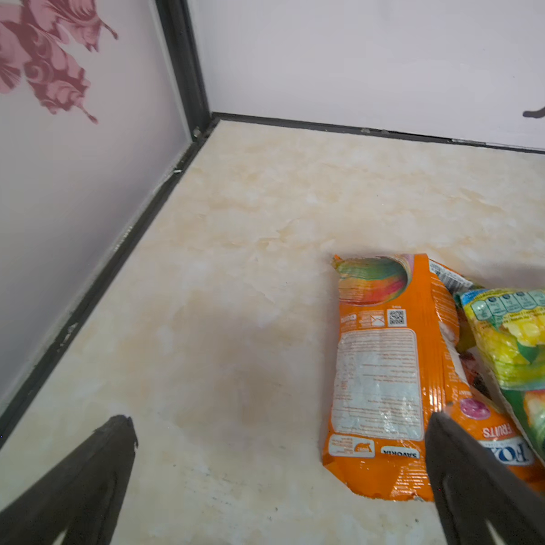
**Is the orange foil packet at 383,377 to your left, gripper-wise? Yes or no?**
no

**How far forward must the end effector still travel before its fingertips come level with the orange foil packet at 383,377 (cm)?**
8.0 cm or so.

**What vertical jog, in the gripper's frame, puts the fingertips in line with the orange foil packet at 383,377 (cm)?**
Move 6.3 cm down.

